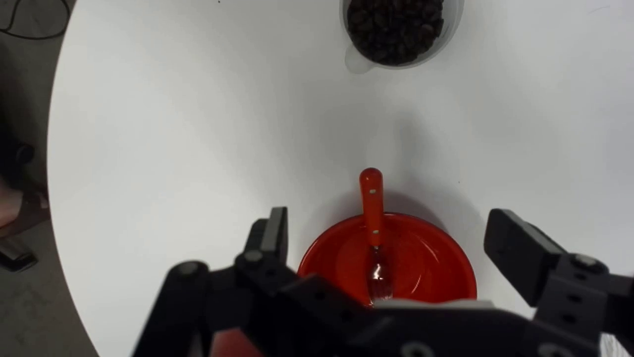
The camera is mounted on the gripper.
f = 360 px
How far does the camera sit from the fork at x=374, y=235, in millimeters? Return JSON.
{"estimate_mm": 328}
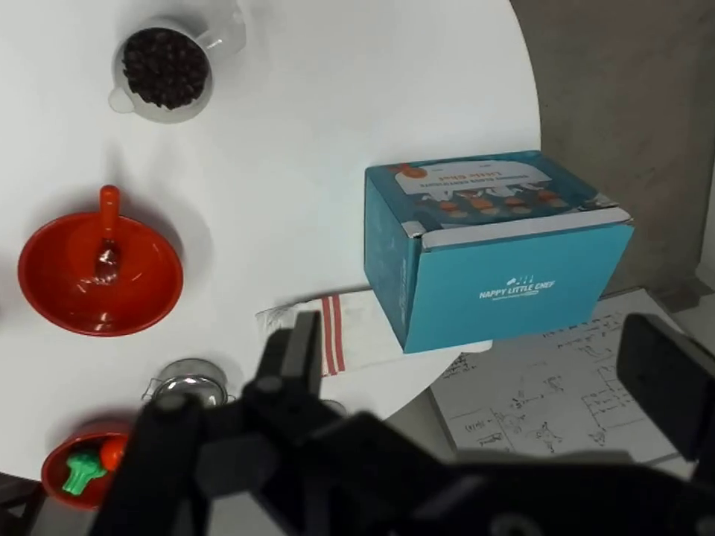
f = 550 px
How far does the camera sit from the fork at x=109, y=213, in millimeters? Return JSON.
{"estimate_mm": 526}
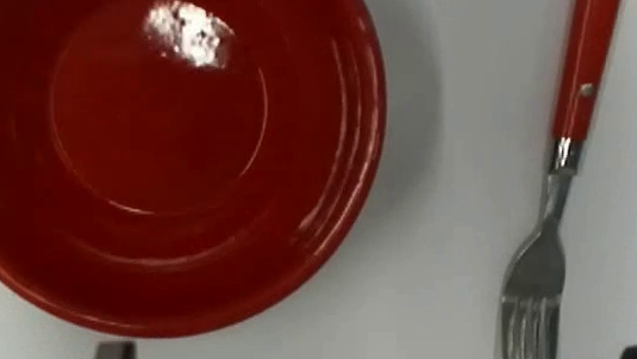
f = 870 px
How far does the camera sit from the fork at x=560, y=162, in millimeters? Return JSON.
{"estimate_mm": 372}
